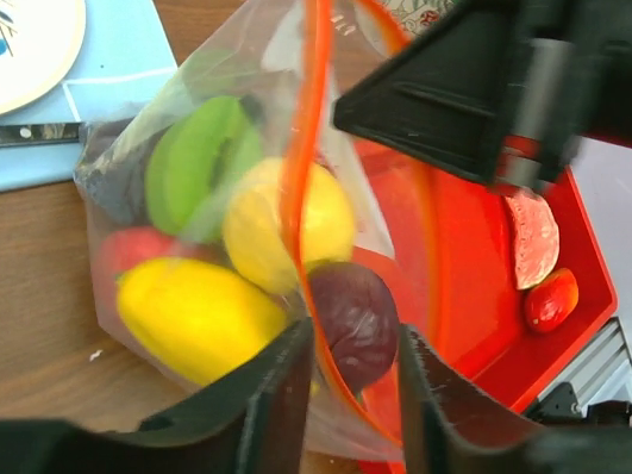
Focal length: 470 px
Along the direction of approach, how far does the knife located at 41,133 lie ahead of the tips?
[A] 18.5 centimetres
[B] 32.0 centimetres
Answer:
[A] 18.5 centimetres
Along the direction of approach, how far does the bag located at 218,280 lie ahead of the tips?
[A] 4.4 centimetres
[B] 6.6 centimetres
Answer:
[B] 6.6 centimetres
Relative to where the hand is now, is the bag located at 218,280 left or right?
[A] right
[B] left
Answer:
[B] left
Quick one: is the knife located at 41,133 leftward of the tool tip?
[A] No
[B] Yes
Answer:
[B] Yes
